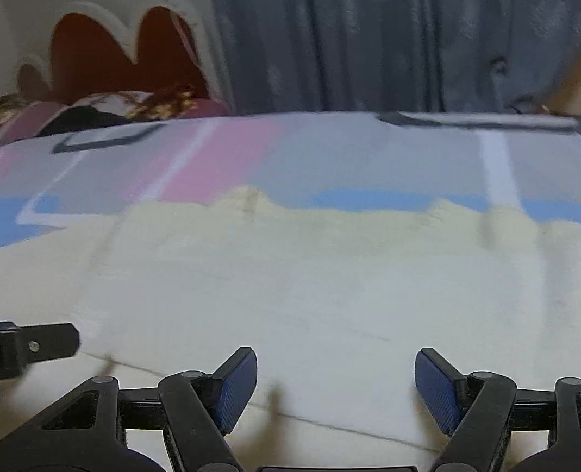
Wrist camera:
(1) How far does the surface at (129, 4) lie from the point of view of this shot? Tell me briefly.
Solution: 1348 millimetres from the camera.
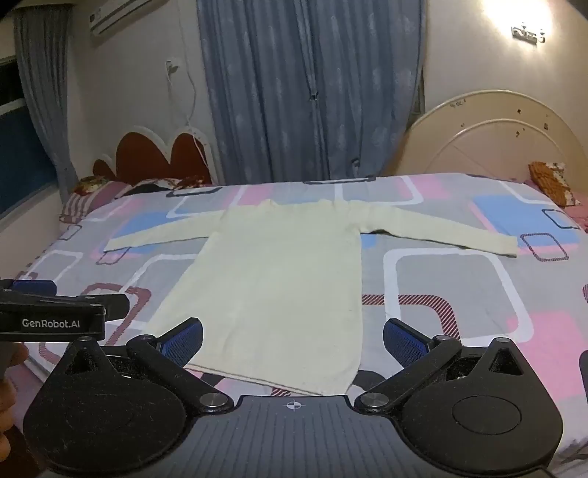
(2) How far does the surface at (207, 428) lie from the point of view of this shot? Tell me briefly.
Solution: 47 millimetres from the camera.
